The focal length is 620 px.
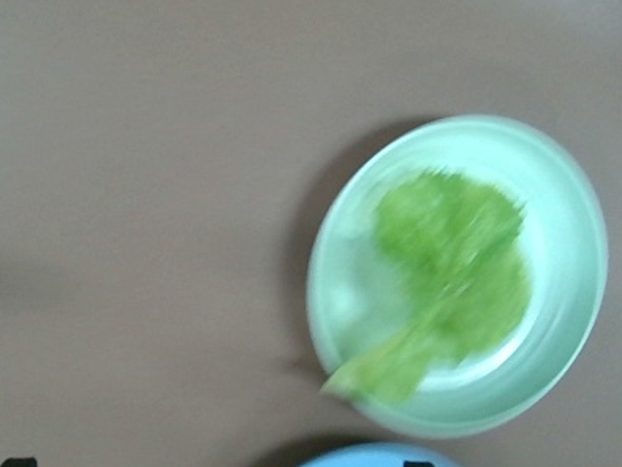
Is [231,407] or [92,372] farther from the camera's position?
[231,407]

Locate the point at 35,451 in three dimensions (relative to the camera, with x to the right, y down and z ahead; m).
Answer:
(-0.164, 0.130, 0.346)

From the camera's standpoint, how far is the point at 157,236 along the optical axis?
0.354m

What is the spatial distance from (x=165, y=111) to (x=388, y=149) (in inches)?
5.10

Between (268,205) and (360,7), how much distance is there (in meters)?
0.129

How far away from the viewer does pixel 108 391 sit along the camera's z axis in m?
0.355

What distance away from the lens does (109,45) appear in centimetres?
33.6

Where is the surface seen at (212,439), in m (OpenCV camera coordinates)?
(-0.062, 0.129, 0.376)

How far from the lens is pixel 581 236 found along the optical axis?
411 millimetres

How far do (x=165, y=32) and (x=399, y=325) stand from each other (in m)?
0.224

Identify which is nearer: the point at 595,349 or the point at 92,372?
the point at 92,372

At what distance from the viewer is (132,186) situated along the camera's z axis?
34.7 centimetres

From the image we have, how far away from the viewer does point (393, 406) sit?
0.385m

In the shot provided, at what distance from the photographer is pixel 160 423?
366 mm

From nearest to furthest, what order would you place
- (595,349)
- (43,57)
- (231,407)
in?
(43,57), (231,407), (595,349)

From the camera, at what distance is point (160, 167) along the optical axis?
13.81 inches

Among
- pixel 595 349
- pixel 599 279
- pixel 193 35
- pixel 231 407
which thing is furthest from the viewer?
pixel 595 349

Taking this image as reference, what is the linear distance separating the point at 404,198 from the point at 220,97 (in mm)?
124

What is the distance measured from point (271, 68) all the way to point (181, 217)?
10.2cm

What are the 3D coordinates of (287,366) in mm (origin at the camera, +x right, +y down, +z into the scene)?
(-15, 84, 385)

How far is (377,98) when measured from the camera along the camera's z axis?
0.383 m

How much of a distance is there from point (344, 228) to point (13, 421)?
22.7cm

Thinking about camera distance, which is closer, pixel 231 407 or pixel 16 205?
pixel 16 205
